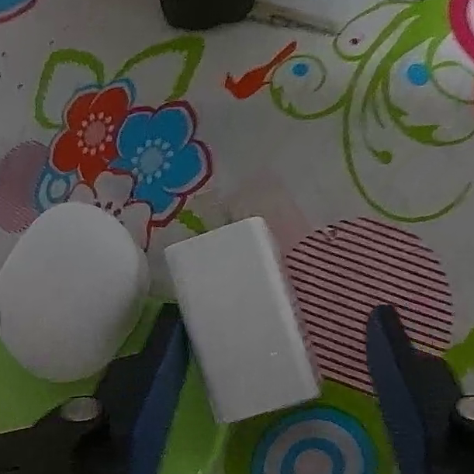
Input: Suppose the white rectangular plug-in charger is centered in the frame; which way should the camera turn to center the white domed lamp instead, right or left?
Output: Left
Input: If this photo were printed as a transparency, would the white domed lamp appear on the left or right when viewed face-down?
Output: Right
